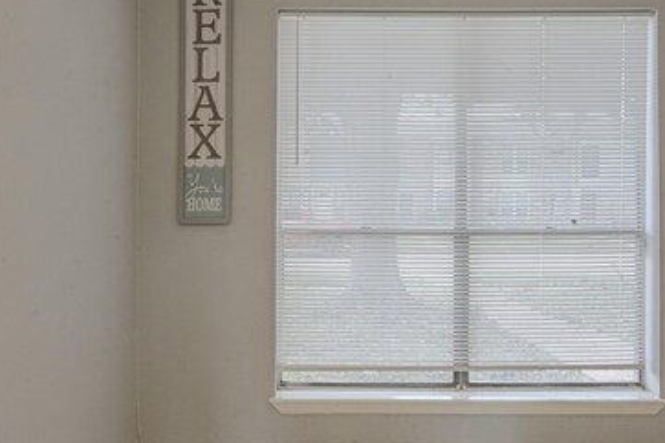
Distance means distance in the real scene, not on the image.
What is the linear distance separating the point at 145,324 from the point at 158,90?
3.56 feet

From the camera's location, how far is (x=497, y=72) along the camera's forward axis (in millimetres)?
2872

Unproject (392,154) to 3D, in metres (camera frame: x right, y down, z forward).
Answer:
(0.29, -0.32, 2.90)

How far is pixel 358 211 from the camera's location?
2909mm

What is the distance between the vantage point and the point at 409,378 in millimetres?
2932

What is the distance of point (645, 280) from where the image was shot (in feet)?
9.19

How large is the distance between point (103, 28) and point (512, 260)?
79.5 inches

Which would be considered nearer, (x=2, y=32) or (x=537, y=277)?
(x=2, y=32)

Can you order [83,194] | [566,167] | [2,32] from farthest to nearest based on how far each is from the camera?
1. [566,167]
2. [83,194]
3. [2,32]

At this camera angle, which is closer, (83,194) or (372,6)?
(83,194)

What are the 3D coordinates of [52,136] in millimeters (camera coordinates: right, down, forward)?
(-908, -275, 2134)

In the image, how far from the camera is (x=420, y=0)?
2.88 meters

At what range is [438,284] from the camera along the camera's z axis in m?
2.88

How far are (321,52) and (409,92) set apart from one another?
1.49ft

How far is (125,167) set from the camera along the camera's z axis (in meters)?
2.82

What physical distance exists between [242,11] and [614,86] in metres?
1.78

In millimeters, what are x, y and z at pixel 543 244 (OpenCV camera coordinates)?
(1015, 110, 2848)

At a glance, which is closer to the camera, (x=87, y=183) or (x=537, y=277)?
(x=87, y=183)

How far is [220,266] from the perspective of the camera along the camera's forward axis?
291 centimetres

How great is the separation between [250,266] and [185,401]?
2.29 ft

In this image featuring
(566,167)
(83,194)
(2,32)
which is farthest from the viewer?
(566,167)

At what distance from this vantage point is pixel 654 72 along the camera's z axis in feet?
9.16

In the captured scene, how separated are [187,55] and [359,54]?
2.60 feet
